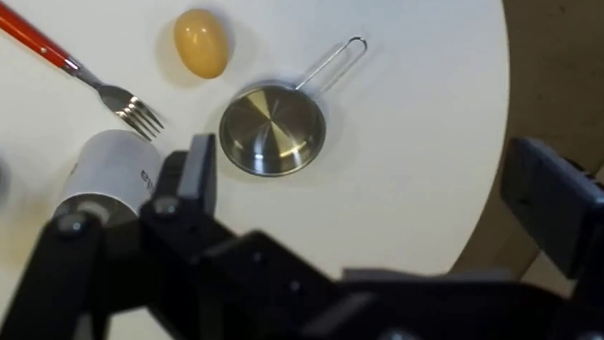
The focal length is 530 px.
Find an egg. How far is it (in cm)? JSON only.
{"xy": [202, 43], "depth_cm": 43.3}
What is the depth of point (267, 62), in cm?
48.0
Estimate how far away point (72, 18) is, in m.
0.459
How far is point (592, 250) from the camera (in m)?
0.096
